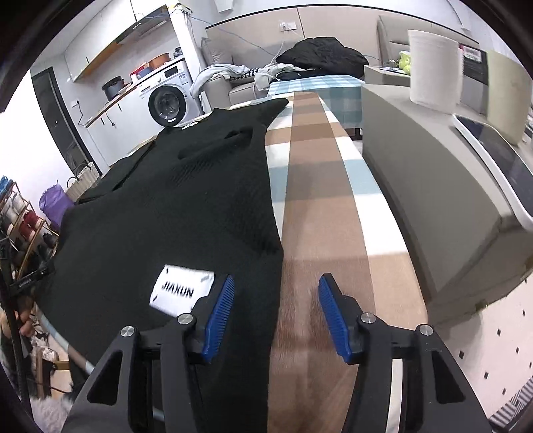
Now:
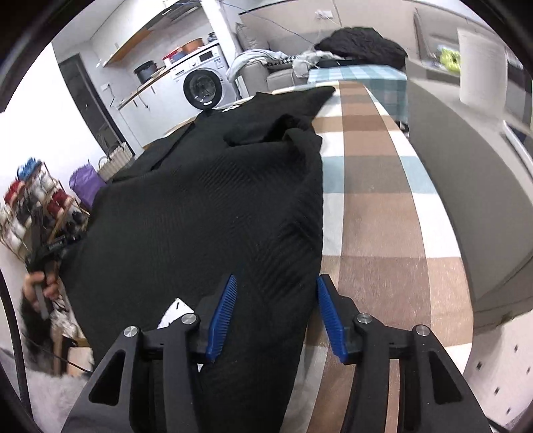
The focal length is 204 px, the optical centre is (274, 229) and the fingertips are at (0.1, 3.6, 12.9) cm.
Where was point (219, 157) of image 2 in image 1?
[178, 171]
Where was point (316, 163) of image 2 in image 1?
[264, 174]
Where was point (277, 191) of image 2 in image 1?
[230, 200]
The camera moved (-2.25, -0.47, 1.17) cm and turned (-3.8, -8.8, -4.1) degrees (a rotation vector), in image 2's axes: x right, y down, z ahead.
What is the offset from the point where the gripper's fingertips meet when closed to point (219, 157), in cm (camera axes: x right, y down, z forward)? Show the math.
In image 1: (178, 171)
Lens distortion: too large to triangulate
Estimated depth ≈ 23.3 cm
Right of the camera ≈ -6.8 cm
Down from the camera ≈ -8.9 cm
Offset = (right, down, depth) - fingertips = (-6.8, -8.9, 23.3) - (0.1, 3.6, 12.9) = (-6.9, -12.5, 10.4) cm
Would closing now pinch that exact spot? no
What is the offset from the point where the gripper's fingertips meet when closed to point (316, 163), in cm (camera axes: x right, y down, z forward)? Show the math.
In image 1: (264, 174)
Lens distortion: too large to triangulate
Estimated depth ≈ 17.8 cm
Right of the camera ≈ 3.8 cm
Down from the camera ≈ -6.0 cm
Offset = (right, down, depth) - fingertips = (3.8, -6.0, 17.8) - (0.1, 3.6, 12.9) = (3.7, -9.6, 4.9) cm
Would closing now pinch that exact spot? no
